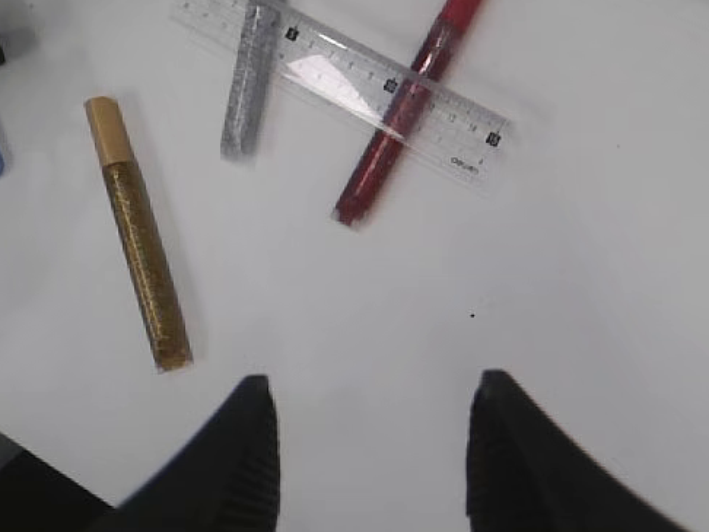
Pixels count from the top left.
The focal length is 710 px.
<question>What's the z-distance of the surface at (455, 29) from the camera? No need to be exact.</question>
<answer>303 millimetres</answer>
<question>How far does the surface at (115, 177) lie from the point of view of this shot? No need to be exact.</question>
<answer>330 millimetres</answer>
<question>Estimate the camera's range to the surface at (391, 155). No need to be exact.</question>
<answer>310 millimetres</answer>
<question>Could you tell me how far apart the surface at (115, 177) and the surface at (324, 251) really are? No need to be exact.</question>
<answer>101 millimetres</answer>
<question>Where along the depth axis is the surface at (324, 251), counting from the camera? No need to be exact.</question>
<answer>326 millimetres</answer>
<question>Can you tell how far the surface at (355, 373) is from the camera? No need to be exact.</question>
<answer>323 millimetres</answer>
<question>is the surface at (652, 290) further away than 700 millimetres from cam</question>
<answer>no</answer>
<question>Please tell me the depth of the surface at (483, 6) as seen from the camera. No need to be exact.</question>
<answer>312 millimetres</answer>
